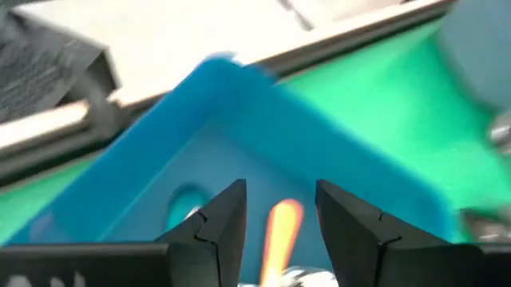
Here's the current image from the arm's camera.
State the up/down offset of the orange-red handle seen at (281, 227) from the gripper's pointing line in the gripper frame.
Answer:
down by 6.5 centimeters
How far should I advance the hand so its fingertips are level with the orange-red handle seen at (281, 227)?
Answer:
roughly 6.0 centimeters
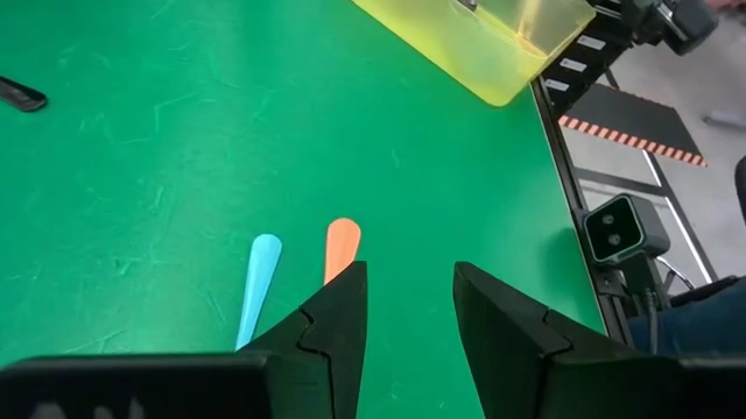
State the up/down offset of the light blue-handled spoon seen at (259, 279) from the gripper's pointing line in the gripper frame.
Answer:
down by 5.6 centimeters
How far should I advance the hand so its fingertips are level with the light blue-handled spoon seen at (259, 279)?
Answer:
roughly 9.6 centimeters
